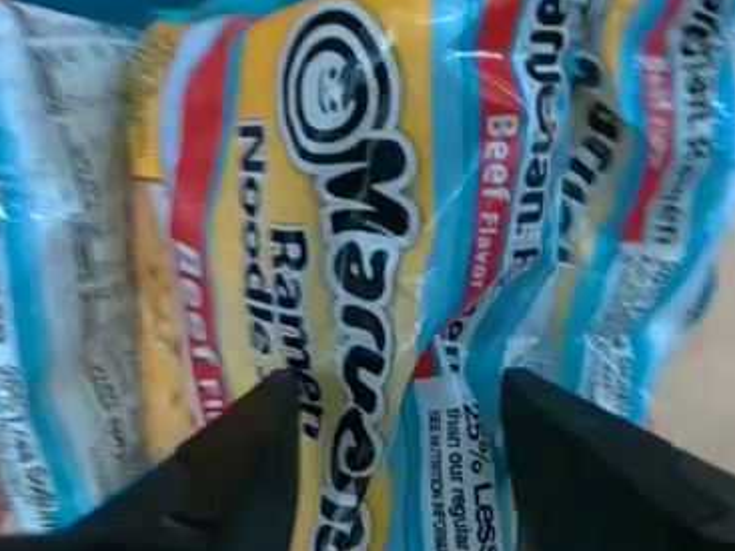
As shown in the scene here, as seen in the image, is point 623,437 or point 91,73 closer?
point 623,437

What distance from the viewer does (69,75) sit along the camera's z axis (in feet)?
0.442

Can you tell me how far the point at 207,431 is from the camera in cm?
7.9

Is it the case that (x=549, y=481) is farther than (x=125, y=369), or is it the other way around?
(x=125, y=369)

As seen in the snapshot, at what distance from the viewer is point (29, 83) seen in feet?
0.421

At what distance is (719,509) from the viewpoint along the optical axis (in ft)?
0.209

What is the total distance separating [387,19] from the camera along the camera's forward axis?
107 millimetres

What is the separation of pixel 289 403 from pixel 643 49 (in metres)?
0.094

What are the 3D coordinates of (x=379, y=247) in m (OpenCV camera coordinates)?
(0.002, -0.005, 0.111)

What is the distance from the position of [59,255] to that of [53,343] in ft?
0.065

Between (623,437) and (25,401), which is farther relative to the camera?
(25,401)

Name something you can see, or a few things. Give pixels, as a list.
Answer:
- light-blue ramen packets [373,195]

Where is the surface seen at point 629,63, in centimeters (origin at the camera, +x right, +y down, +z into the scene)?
(5.0, -4.0, 12.6)

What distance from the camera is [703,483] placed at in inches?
2.73

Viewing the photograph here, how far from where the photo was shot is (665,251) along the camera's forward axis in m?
0.140

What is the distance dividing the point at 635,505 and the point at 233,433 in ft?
0.150

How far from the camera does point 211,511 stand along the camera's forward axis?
6.1 cm

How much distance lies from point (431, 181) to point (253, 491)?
0.060 meters
